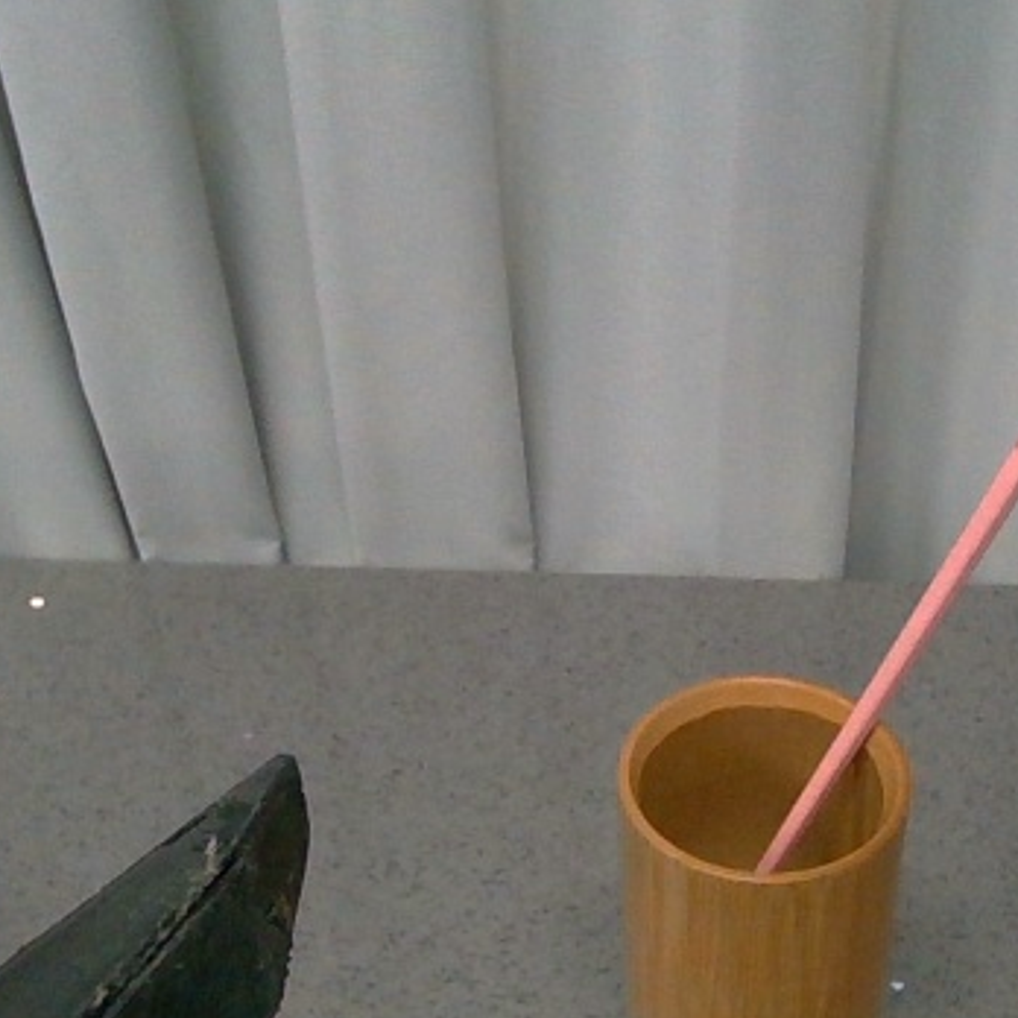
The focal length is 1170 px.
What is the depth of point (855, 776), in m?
0.329
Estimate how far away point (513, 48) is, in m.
0.512
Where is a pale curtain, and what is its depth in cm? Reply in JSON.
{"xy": [609, 162], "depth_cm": 53.0}
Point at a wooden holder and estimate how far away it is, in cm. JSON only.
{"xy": [767, 934], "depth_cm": 29.3}
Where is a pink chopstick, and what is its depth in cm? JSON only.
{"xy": [899, 653], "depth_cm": 32.1}
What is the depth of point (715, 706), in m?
0.338
